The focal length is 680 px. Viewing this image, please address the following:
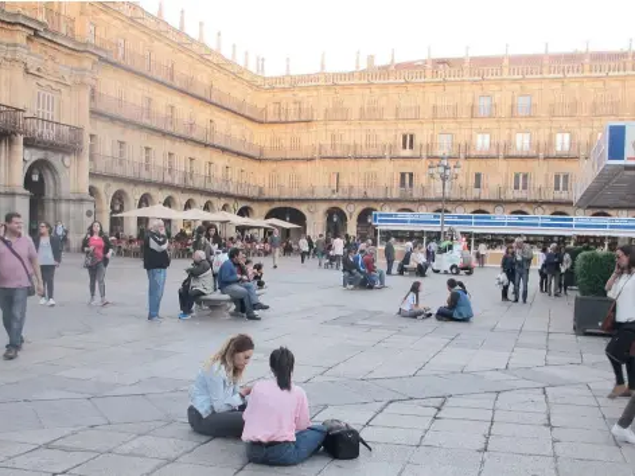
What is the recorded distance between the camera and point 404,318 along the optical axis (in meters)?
11.5

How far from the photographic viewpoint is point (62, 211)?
93.8 ft

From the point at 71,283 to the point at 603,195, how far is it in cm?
1244

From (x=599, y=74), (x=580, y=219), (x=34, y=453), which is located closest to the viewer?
(x=34, y=453)

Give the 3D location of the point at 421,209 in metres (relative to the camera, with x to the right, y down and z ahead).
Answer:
(6.98, -1.94, 45.25)

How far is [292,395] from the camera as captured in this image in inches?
167

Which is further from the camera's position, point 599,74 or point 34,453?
point 599,74

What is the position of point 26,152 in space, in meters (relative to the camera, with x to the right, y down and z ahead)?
(-11.08, -3.26, 26.61)

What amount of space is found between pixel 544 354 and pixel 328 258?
19.3 meters

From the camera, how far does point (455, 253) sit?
25643mm

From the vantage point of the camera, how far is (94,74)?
99.1ft

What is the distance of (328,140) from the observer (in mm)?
47870

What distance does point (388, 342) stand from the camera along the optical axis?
29.4 feet

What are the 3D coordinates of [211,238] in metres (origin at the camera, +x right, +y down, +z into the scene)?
(-2.50, 0.02, 16.35)

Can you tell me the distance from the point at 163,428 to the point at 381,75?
43949 millimetres

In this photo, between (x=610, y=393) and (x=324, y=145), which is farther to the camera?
(x=324, y=145)

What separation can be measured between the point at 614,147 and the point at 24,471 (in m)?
8.31

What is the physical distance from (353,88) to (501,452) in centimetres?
4429

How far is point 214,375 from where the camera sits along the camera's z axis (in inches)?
184

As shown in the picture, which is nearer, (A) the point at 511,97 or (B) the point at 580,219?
(B) the point at 580,219

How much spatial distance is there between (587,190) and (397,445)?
10.7m

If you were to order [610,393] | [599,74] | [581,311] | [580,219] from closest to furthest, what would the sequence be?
1. [610,393]
2. [581,311]
3. [580,219]
4. [599,74]

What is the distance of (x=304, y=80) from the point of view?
161 feet
